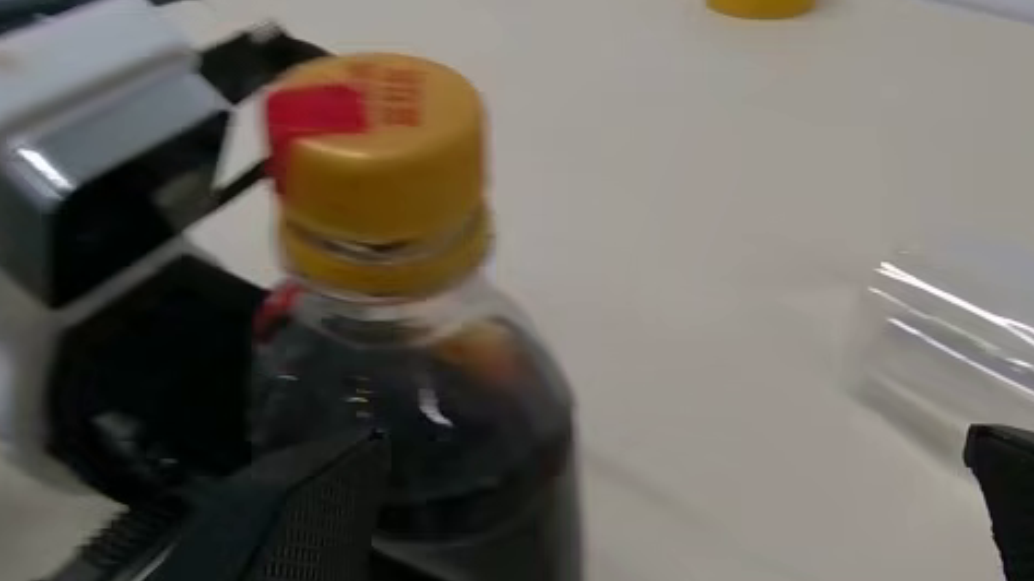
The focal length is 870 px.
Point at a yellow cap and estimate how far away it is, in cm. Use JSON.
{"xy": [374, 136], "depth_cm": 11.9}
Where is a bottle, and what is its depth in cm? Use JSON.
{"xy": [385, 333], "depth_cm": 13.7}
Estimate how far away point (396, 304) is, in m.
0.133
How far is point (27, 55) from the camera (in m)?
0.153
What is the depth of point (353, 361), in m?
0.140
